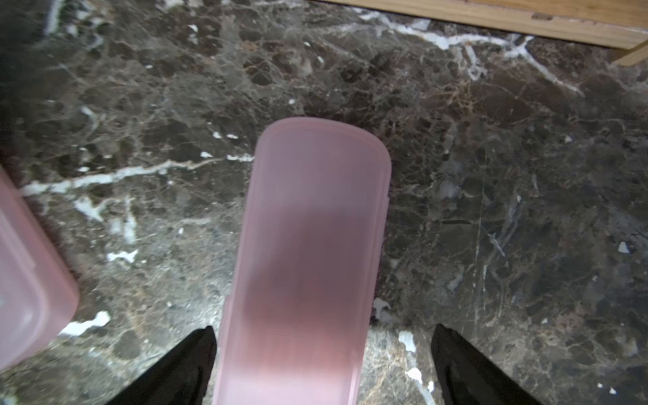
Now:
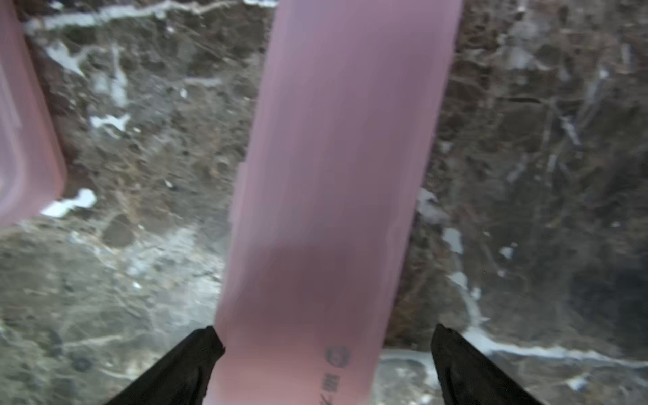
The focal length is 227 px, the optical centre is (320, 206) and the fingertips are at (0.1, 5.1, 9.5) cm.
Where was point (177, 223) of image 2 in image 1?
[176, 337]
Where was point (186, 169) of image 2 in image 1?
[183, 291]
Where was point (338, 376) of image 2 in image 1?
out of view
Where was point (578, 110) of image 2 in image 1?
[501, 228]
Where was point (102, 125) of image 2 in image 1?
[116, 259]
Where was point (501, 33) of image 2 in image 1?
[432, 171]
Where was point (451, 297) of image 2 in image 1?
[409, 390]
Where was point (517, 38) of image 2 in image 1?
[445, 174]
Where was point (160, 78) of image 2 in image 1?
[162, 220]
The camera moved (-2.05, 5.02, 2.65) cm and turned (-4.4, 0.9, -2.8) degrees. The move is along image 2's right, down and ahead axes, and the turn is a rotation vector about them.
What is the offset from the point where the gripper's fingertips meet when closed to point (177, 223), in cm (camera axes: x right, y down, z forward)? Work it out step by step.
In image 1: (176, 337)
Lens distortion: small, but non-square pixels can throw off triangulation
Depth: about 11.5 cm
Right of the camera = (x - centre x) * depth / focal length = (177 - 320) * 11.5 / 227 = -7.2 cm
Down from the camera = (y - centre y) * depth / focal length = (223 - 206) * 11.5 / 227 = 0.9 cm
Offset = (right, down, depth) - fingertips = (-7.2, 0.9, 11.5) - (0.1, 5.1, 9.5) = (-7.3, -4.2, 2.0) cm
Between the fingers? no
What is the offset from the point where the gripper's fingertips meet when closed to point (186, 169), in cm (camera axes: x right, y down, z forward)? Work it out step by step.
In image 1: (183, 291)
Lens distortion: small, but non-square pixels can throw off triangulation
Depth: about 11.3 cm
Right of the camera = (x - centre x) * depth / focal length = (186 - 320) * 11.3 / 227 = -6.7 cm
Down from the camera = (y - centre y) * depth / focal length = (169 - 206) * 11.3 / 227 = -1.8 cm
Offset = (right, down, depth) - fingertips = (-6.7, -1.8, 11.3) - (0.1, 5.1, 9.5) = (-6.8, -6.9, 1.8) cm
Between the fingers? no
